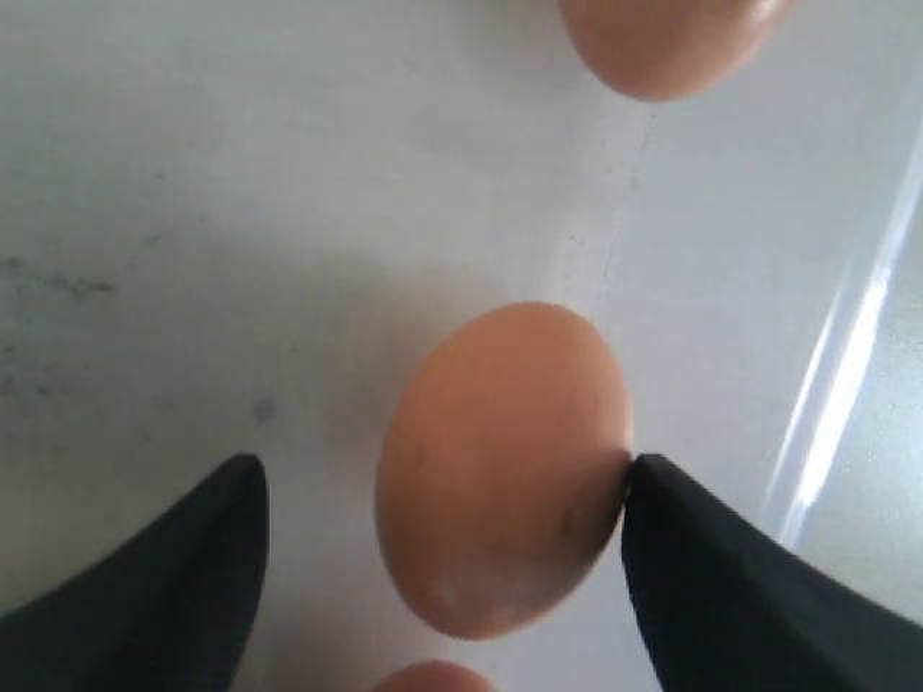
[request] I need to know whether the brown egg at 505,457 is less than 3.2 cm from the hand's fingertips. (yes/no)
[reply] yes
